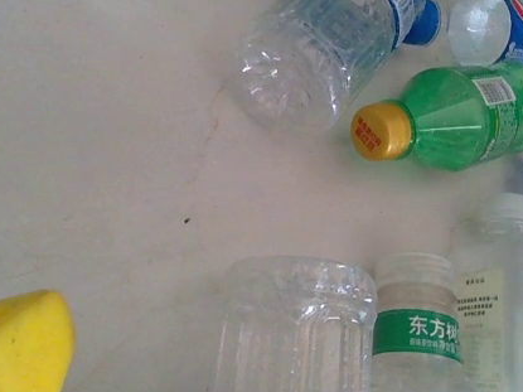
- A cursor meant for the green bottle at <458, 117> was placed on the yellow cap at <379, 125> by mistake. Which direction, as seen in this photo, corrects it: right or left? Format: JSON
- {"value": "right"}
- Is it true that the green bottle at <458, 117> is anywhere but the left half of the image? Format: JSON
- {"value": "yes"}
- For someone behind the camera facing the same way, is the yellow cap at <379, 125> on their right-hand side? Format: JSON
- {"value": "yes"}
